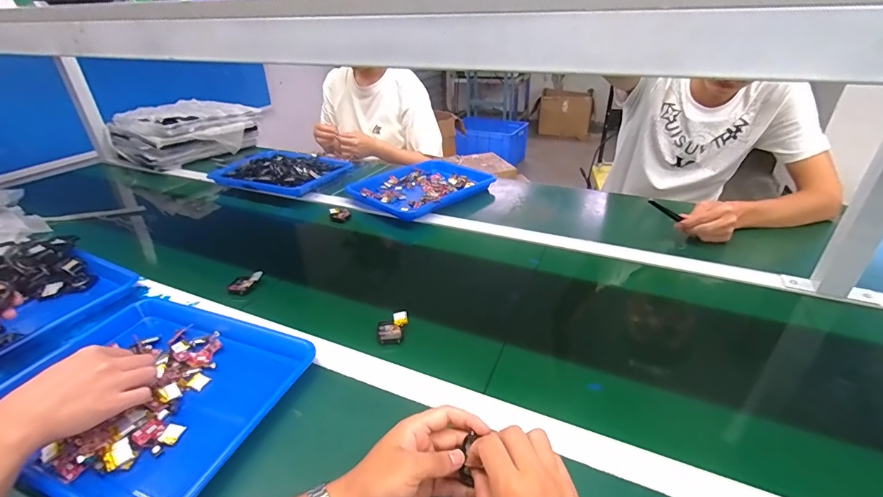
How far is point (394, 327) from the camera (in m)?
0.579
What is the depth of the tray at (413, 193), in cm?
105.4
